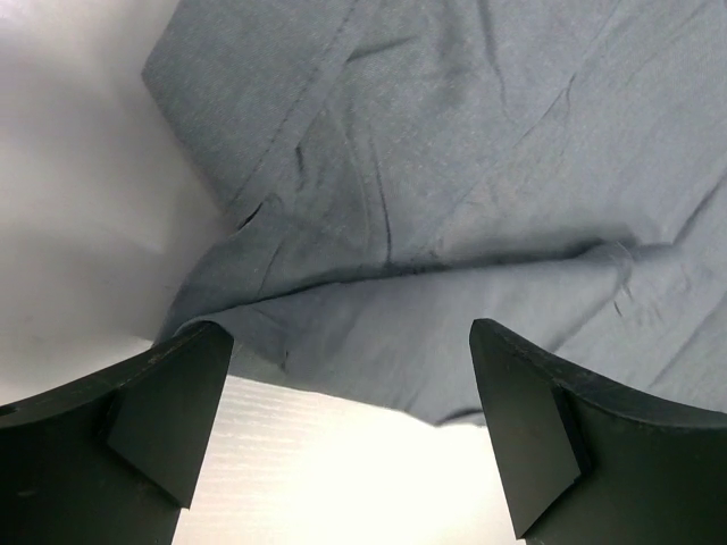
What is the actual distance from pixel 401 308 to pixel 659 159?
19.3 cm

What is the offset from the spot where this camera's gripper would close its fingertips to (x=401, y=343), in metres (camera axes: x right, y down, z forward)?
(0.021, 0.013, 0.049)

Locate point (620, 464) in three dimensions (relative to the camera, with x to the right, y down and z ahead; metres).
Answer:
(0.037, 0.027, 0.064)

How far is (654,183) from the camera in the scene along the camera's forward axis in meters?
0.271

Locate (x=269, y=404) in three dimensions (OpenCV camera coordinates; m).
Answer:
(-0.041, 0.053, 0.187)

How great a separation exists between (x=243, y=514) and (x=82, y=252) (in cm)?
14.5

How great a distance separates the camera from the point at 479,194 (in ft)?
0.644

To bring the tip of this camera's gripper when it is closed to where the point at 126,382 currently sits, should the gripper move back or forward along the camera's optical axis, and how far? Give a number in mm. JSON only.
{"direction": "back", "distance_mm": 58}

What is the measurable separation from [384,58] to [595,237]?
18.3 cm

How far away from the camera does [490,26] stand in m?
0.147

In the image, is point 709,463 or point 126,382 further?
point 126,382

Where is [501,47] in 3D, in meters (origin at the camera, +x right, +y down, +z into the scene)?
(0.046, -0.079, 0.151)

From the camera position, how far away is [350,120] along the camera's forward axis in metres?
0.140

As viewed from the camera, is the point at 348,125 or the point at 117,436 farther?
the point at 348,125

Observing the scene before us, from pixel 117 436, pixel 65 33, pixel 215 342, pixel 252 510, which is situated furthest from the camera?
pixel 252 510

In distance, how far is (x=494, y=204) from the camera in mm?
203

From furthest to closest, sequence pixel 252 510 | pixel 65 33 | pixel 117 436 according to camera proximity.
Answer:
1. pixel 252 510
2. pixel 65 33
3. pixel 117 436

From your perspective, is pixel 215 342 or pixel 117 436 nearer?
pixel 117 436

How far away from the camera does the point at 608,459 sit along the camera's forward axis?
68 mm

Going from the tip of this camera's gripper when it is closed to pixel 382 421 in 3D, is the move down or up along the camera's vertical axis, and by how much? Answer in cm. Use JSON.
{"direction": "down", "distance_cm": 5.8}

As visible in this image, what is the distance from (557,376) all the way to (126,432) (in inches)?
3.46

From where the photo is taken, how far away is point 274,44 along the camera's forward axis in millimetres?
115

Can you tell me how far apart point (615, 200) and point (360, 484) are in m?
0.217

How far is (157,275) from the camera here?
140 millimetres

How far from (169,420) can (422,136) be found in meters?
0.114

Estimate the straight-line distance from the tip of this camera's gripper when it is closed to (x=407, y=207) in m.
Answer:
0.049

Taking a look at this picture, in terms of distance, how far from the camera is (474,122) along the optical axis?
157 millimetres
